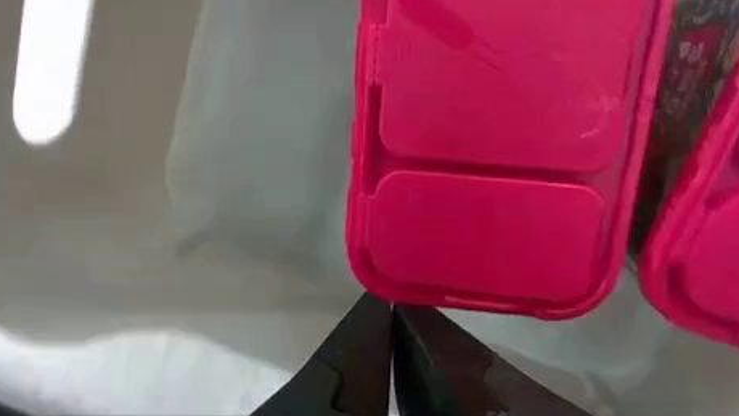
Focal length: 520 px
<question>At what distance from the camera does the spot at (151,265) appear?
(a) 35.7 cm (b) 19.1 cm (c) 67.1 cm (d) 125.8 cm</question>
<answer>(b) 19.1 cm</answer>
<question>I'd like the distance from the camera to the spot at (397,328).
(a) 4.5 cm (b) 8.9 cm (c) 17.8 cm (d) 35.7 cm</question>
<answer>(b) 8.9 cm</answer>
<question>What's the distance to the spot at (137,252) from the camera position?
(a) 19.2 cm (b) 9.5 cm</question>
<answer>(a) 19.2 cm</answer>
<question>How far away does the spot at (312,113) sit from the point where this was shot?
(a) 17.8 cm (b) 28.0 cm (c) 11.2 cm</question>
<answer>(a) 17.8 cm</answer>
